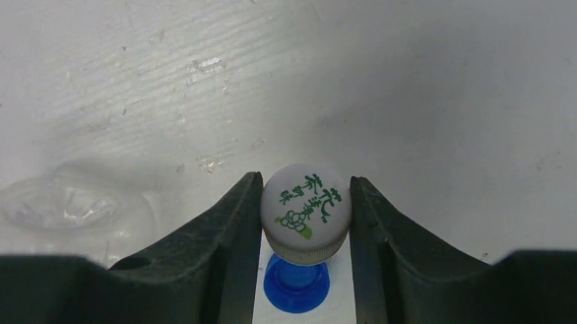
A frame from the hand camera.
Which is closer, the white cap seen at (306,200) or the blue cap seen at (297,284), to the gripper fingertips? The white cap.
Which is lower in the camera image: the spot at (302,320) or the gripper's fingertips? The spot at (302,320).
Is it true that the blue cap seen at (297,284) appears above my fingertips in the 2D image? No.
